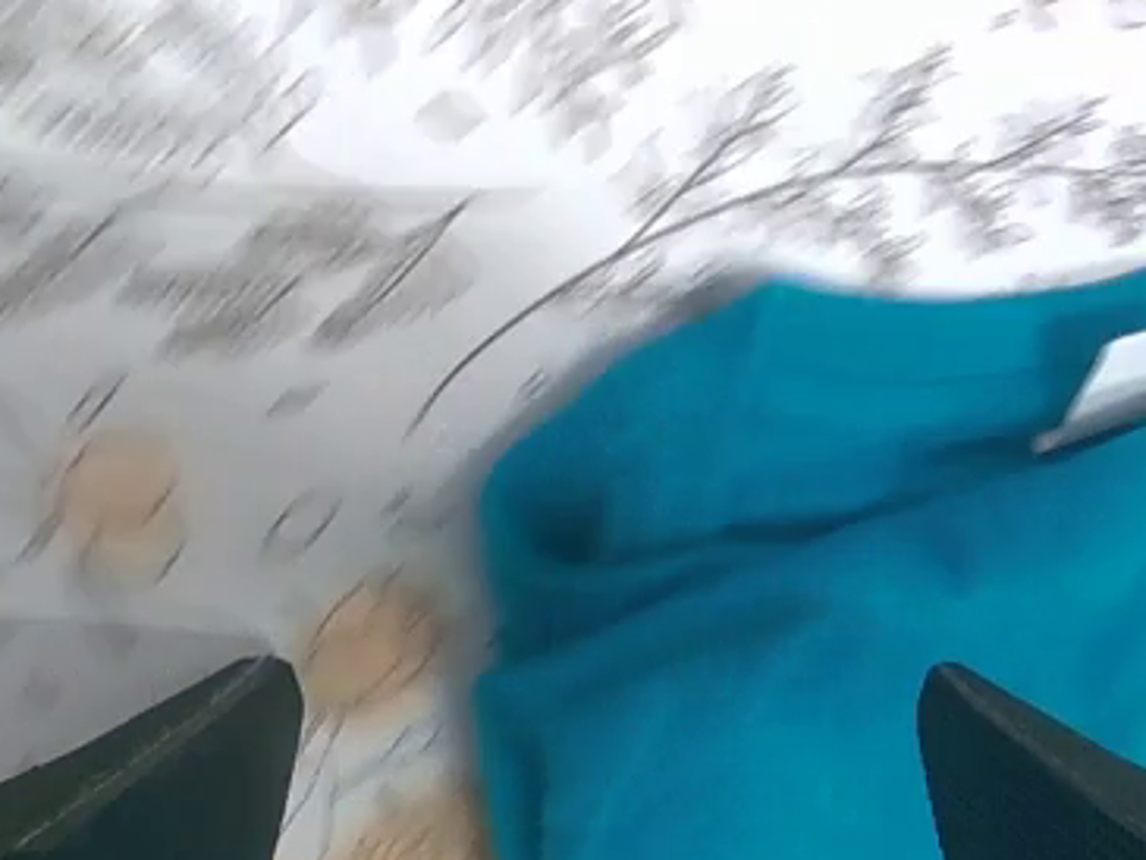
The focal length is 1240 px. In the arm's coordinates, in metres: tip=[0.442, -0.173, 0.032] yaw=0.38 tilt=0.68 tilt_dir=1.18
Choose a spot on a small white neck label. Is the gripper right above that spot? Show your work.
Small white neck label: at (1144, 368)
Where the gripper would land: (543, 636)
Gap right in the picture ≈ 0.107 m
Gap up in the picture ≈ 0.022 m
Picture right, in the arm's axes = (cos(yaw), sin(yaw)) = (cos(0.38), sin(0.38)) = (0.929, 0.371)
Picture up, in the arm's axes = (-sin(yaw), cos(yaw)) = (-0.371, 0.929)
Move = gap right × picture right + gap up × picture up = 0.107 × (0.929, 0.371) + 0.022 × (-0.371, 0.929) = (0.091, 0.060) m
Target = tip + move = (0.442, -0.173) + (0.091, 0.060) = (0.533, -0.113) m
Distance to move = √(0.091² + 0.060²) = 0.109 m
Lined up (within 0.02 m)? 0.109 ≥ 0.02, so no
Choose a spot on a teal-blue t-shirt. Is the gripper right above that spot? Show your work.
Teal-blue t-shirt: at (795, 506)
Where the gripper would land: (543, 636)
Gap right in the picture ≈ 0.040 m
Gap up in the picture ≈ 0.010 m
Picture right, in the arm's axes = (cos(yaw), sin(yaw)) = (cos(0.38), sin(0.38)) = (0.929, 0.371)
Picture up, in the arm's axes = (-sin(yaw), cos(yaw)) = (-0.371, 0.929)
Move = gap right × picture right + gap up × picture up = 0.040 × (0.929, 0.371) + 0.010 × (-0.371, 0.929) = (0.033, 0.024) m
Target = tip + move = (0.442, -0.173) + (0.033, 0.024) = (0.475, -0.149) m
Distance to move = √(0.033² + 0.024²) = 0.041 m
Lined up (within 0.02 m)? 0.041 ≥ 0.02, so no
